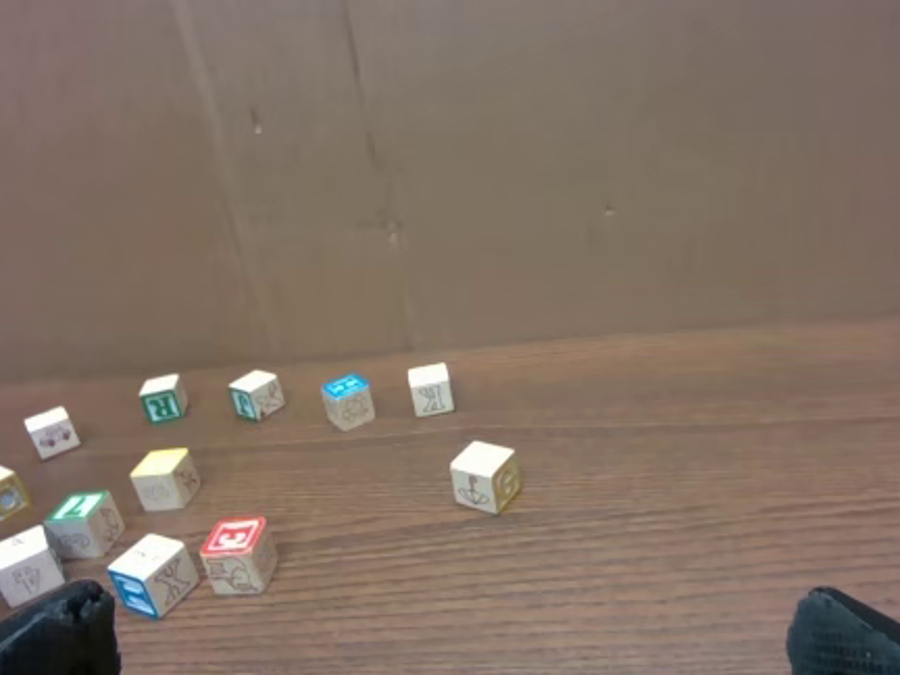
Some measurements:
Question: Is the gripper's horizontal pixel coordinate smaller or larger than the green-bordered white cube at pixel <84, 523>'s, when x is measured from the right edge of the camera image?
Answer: smaller

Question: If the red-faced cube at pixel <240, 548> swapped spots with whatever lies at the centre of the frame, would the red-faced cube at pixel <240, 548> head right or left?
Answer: right

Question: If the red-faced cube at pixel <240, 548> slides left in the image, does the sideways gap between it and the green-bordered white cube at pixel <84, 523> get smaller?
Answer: yes

